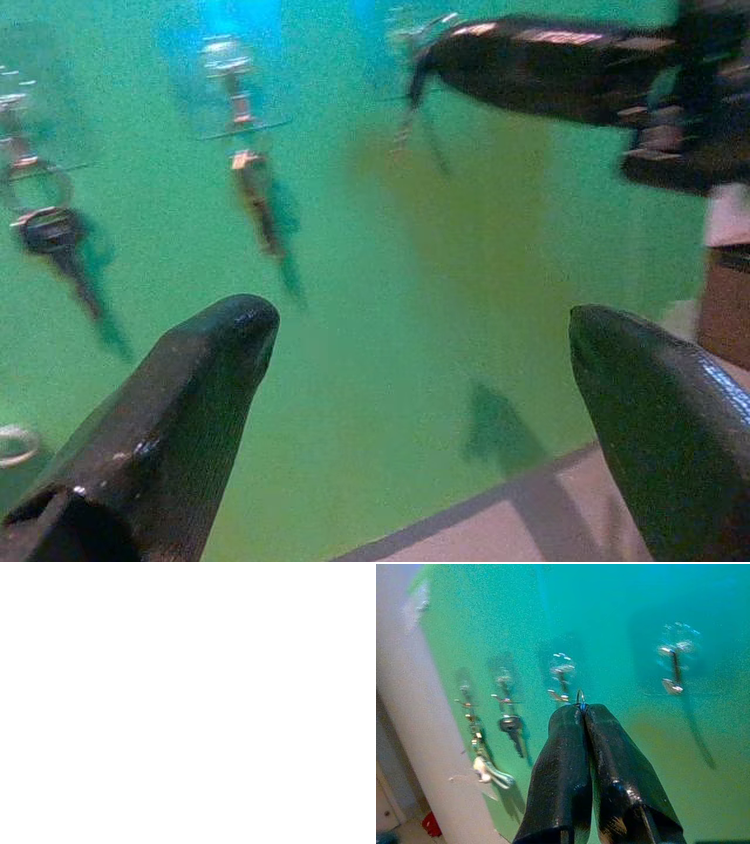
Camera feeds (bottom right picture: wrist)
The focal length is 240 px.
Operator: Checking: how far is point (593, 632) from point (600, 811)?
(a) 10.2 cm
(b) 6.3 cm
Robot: a
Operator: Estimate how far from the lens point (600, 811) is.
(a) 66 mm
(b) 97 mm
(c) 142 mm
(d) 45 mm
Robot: a
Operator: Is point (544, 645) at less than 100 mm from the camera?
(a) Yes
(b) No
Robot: b
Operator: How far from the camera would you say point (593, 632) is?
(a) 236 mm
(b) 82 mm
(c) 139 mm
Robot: c
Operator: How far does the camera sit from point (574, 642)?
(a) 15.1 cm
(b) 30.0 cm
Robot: a
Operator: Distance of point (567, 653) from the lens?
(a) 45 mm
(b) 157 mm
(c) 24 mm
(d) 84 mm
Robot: b
